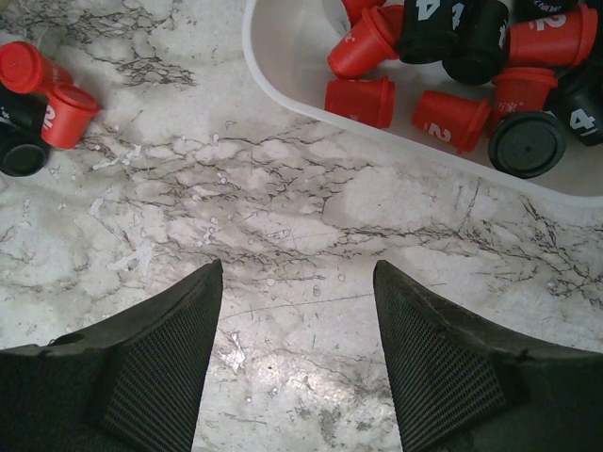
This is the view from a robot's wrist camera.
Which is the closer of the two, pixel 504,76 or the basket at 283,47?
pixel 504,76

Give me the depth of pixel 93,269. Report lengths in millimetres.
311 mm

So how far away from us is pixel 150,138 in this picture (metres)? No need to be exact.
0.30 m

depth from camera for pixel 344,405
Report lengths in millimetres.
285 mm

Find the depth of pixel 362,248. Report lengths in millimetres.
275 mm

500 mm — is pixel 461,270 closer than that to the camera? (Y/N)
Y

